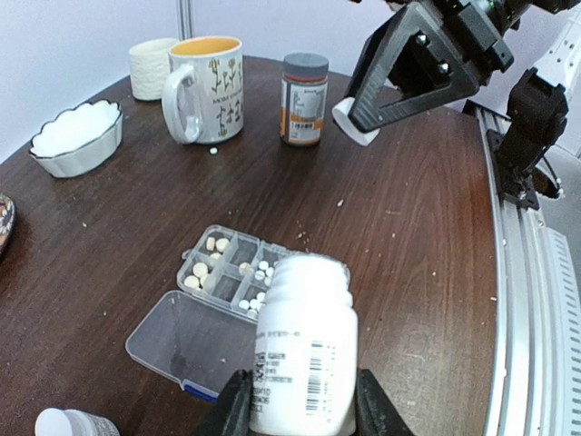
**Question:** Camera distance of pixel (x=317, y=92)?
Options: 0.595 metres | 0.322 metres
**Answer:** 0.322 metres

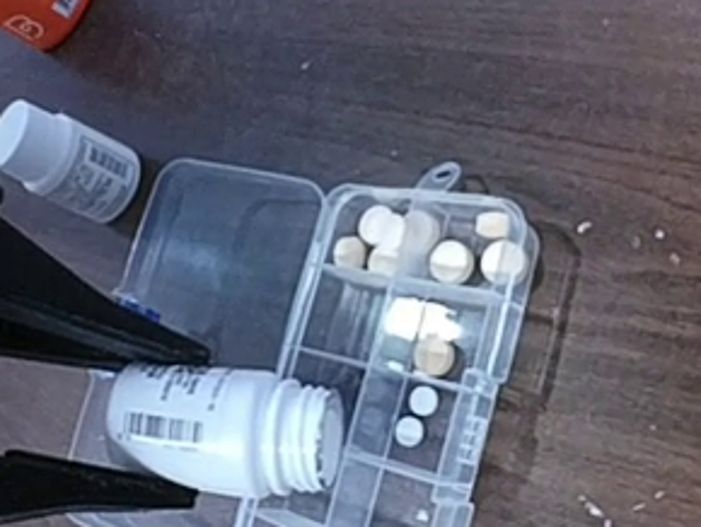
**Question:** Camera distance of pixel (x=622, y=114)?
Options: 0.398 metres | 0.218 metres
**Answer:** 0.218 metres

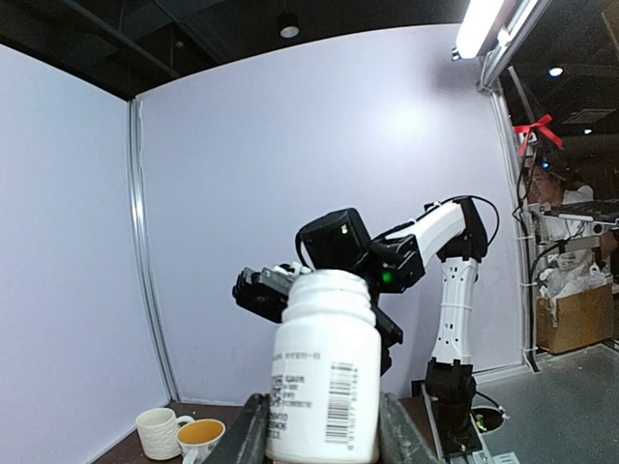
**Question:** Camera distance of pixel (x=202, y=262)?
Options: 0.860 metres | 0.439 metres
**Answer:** 0.860 metres

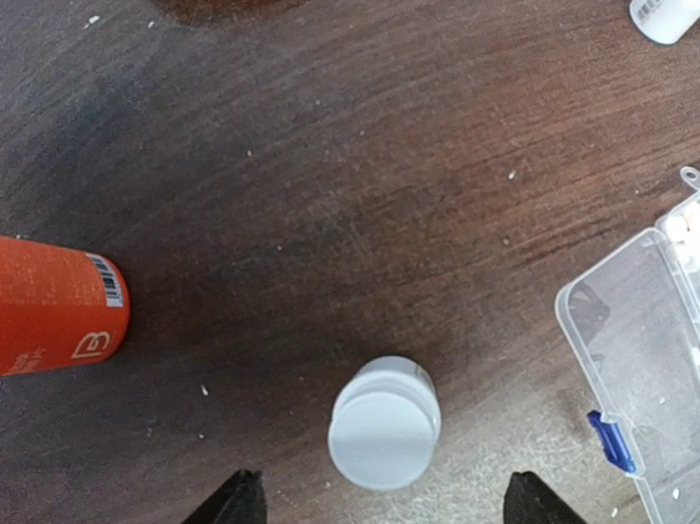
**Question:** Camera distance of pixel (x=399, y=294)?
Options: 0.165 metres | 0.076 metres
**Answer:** 0.165 metres

